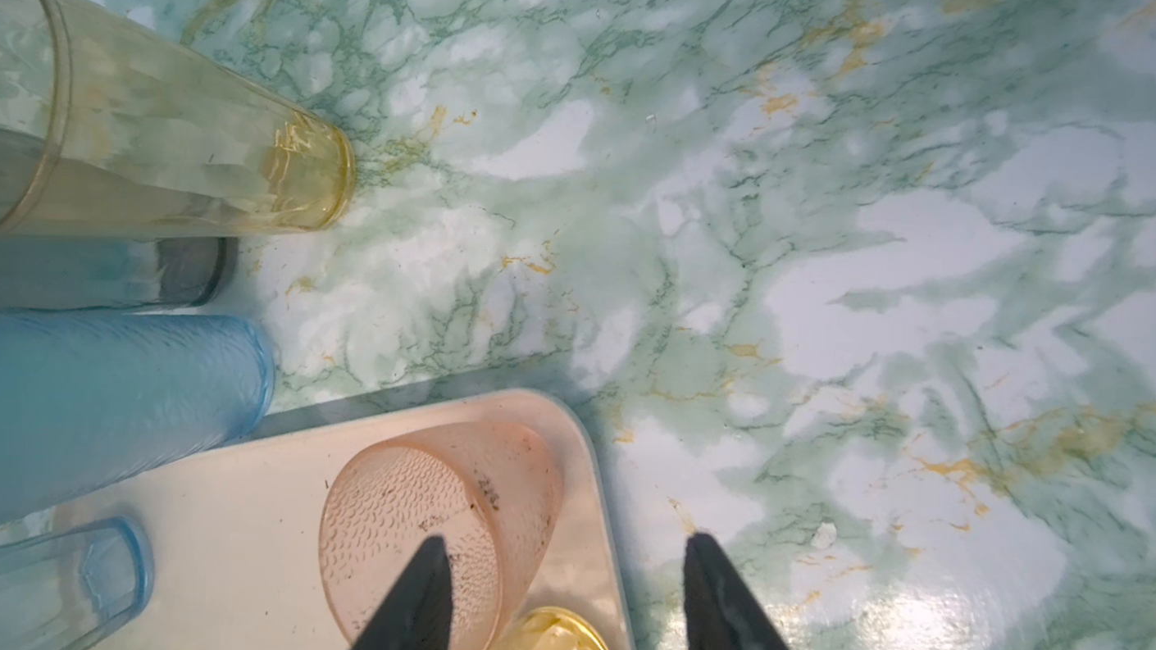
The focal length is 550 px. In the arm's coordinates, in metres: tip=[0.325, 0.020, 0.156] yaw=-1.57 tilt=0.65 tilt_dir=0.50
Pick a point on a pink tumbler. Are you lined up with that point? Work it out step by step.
Pink tumbler: at (415, 497)
Spot straight below the gripper: (677, 410)
Offset right in the picture ≈ -0.073 m
Offset up in the picture ≈ -0.017 m
Picture right, in the arm's axes = (cos(yaw), sin(yaw)) = (cos(-1.57), sin(-1.57)) = (0.001, -1.000)
Picture up, in the arm's axes = (-sin(yaw), cos(yaw)) = (1.000, 0.001)
Move = offset right × picture right + offset up × picture up = -0.073 × (0.001, -1.000) + (-0.017) × (1.000, 0.001) = (-0.017, 0.073) m
Goal = tip + move = (0.325, 0.020) + (-0.017, 0.073) = (0.308, 0.093) m
Distance to move = √((-0.017)² + 0.073²) = 0.075 m
Lined up (within 0.02 m)? 0.075 ≥ 0.02, so no
